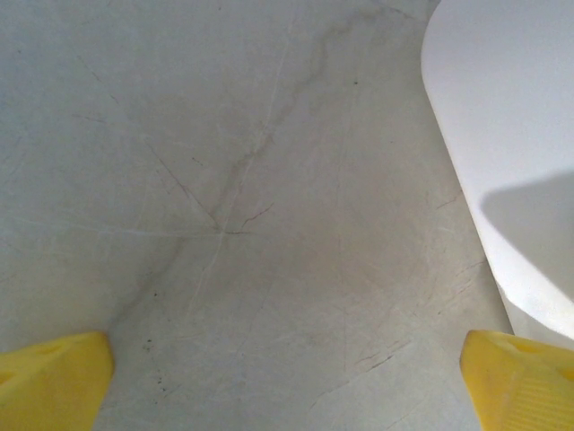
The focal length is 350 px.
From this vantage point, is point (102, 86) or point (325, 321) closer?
point (102, 86)

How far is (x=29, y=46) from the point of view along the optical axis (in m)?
0.07

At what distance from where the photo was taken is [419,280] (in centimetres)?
11.2

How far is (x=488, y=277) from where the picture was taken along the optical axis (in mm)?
119

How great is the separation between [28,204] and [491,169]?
0.383 feet

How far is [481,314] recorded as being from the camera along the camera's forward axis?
122 mm

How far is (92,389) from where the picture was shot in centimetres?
8.6

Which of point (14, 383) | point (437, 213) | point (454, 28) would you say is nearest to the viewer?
point (14, 383)

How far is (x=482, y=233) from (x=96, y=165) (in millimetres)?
111

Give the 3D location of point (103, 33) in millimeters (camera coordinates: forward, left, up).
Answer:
(76, 39, 40)

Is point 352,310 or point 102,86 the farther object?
point 352,310

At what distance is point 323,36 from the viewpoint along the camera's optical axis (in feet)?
0.29

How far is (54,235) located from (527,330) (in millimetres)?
140

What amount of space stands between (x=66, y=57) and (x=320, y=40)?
58 millimetres

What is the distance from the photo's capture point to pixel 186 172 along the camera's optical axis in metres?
0.09

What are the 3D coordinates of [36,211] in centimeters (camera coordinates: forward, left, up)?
(8.1, 5.7, 0.1)

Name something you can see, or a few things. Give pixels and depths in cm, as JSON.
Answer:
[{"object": "bare table", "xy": [224, 224], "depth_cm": 9.3}]

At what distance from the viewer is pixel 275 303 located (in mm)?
102
